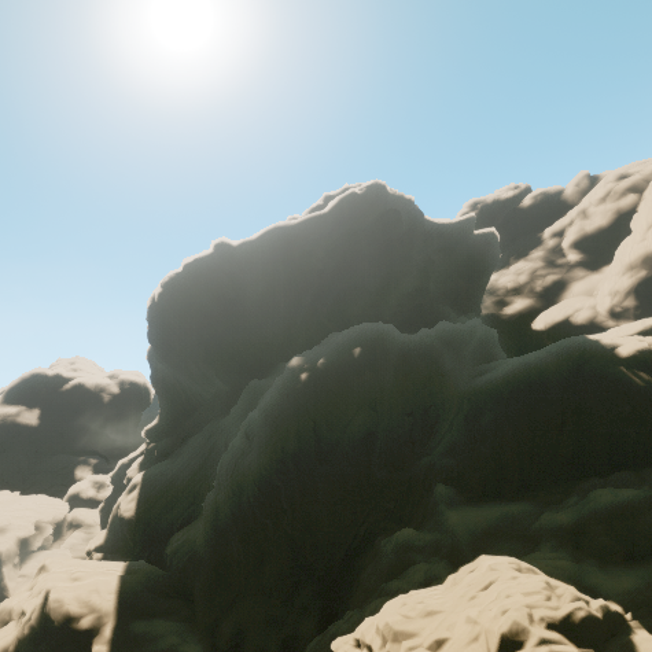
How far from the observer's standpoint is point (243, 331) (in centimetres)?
5204

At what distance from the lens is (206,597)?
1229 inches

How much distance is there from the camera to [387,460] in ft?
98.5

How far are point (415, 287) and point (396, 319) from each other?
5.90m

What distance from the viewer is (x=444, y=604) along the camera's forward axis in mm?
15877

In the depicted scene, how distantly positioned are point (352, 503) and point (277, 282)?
28356 millimetres

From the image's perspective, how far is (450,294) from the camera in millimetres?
61637

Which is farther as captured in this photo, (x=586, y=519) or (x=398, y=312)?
(x=398, y=312)

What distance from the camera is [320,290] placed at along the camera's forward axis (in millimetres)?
48555

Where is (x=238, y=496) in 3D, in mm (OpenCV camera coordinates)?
(-6412, 12439, 30819)

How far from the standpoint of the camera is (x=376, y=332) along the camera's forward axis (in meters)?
33.4

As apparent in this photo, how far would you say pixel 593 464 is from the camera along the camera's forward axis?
2839 centimetres

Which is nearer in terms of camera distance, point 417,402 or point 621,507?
point 621,507

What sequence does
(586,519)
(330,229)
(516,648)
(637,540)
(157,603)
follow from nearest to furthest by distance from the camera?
(516,648)
(637,540)
(586,519)
(157,603)
(330,229)

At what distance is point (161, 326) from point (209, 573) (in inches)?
1233

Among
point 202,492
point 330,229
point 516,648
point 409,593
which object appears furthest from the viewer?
point 330,229

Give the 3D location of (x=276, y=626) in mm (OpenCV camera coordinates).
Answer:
(-3194, 19402, 26630)

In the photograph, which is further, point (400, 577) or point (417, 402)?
point (417, 402)

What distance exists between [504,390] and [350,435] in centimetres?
1172

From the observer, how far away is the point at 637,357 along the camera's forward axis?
30.3 meters

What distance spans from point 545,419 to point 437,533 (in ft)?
40.3

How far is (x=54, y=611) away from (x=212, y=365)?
28564 mm

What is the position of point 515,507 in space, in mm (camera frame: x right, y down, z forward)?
(11246, 10836, 25582)
